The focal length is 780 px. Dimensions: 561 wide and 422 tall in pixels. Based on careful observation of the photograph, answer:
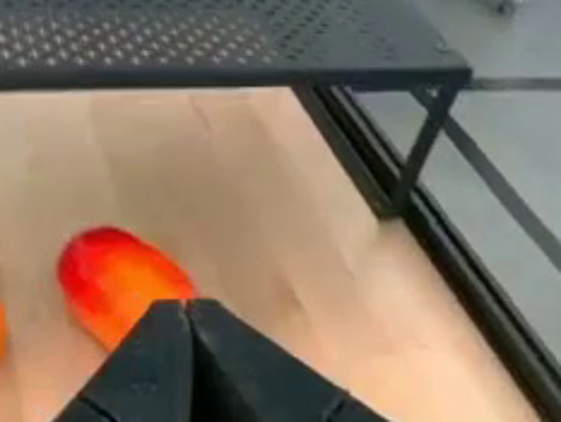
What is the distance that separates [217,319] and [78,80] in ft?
1.118

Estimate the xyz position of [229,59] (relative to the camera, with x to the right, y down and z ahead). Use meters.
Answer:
(-0.031, -0.088, 0.456)

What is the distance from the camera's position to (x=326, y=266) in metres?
0.551

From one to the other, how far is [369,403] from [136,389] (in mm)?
418

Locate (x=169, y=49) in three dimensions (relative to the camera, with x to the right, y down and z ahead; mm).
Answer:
(-66, -94, 449)

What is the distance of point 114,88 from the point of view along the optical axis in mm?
424

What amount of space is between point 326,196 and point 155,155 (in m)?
0.133

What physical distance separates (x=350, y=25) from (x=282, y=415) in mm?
473

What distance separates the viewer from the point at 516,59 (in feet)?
9.449

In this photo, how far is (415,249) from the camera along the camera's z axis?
59.0 cm

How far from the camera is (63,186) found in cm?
53.6

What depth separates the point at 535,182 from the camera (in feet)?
7.646

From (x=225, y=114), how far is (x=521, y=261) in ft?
5.030

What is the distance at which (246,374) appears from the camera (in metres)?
0.081

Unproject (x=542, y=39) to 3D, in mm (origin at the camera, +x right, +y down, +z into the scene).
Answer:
(905, -615, 3041)

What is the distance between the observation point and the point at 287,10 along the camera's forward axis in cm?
51.8

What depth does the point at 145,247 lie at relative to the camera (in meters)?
0.444

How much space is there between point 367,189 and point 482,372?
165 millimetres
